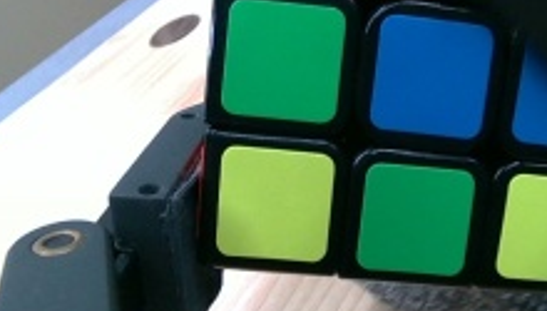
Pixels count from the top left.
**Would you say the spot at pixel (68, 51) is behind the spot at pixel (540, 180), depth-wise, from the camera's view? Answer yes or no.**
yes

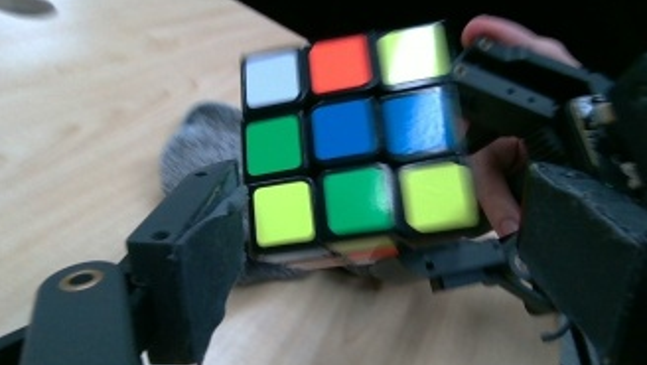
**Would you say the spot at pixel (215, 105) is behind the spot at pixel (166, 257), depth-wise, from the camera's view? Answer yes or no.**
yes

